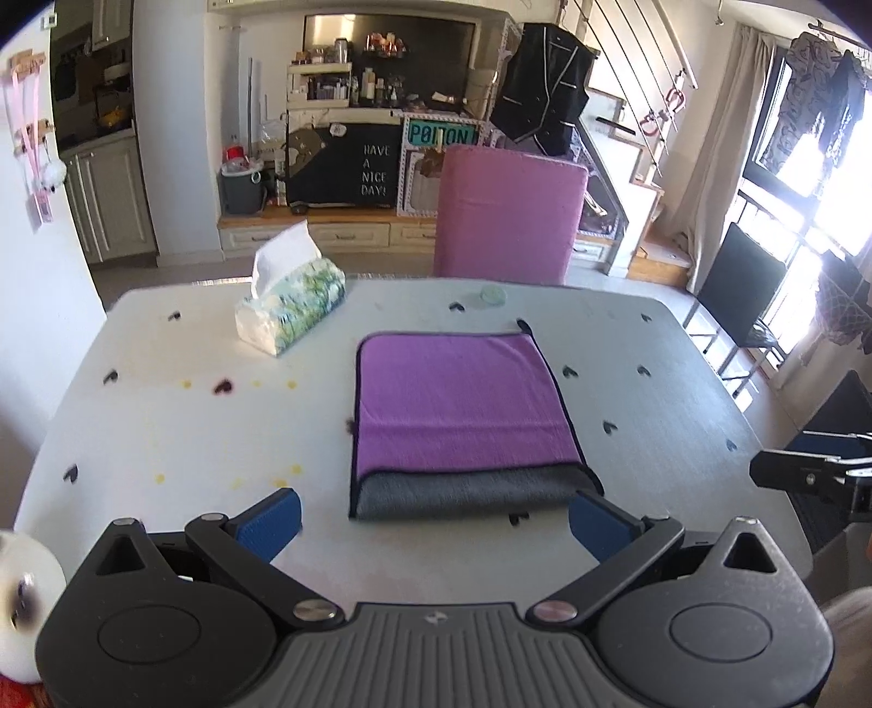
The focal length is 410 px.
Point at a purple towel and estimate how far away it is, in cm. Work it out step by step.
Position in the image: (464, 403)
Edges: (353, 421), (573, 425)
Apparent span = √((573 - 353)² + (425 - 421)²) = 220 px
Physical span ≈ 29.3 cm
Depth = focal length · physical span / apparent span = 410 · 29.3 / 220 = 54.6 cm
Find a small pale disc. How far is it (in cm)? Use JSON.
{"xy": [494, 295], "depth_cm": 71.3}
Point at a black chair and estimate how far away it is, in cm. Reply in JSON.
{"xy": [742, 289], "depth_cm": 138.8}
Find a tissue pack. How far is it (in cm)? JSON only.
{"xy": [292, 305], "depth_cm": 54.2}
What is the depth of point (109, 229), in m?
1.696
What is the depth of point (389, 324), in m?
0.636
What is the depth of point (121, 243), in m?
1.787
